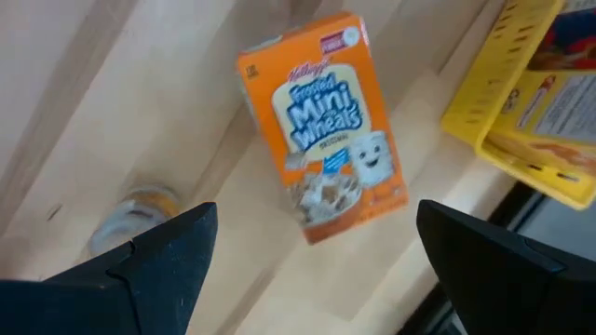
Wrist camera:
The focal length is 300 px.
measured distance the orange cereal box @ (307, 73) to the yellow basket @ (526, 18) (cm) ... 15
the orange cereal box @ (307, 73) real-world length (cm) ... 12
required jaw opening for the orange cereal box @ (307, 73) (cm) ... 7
sensor-to-yellow basket @ (526, 18) distance (cm) ... 19
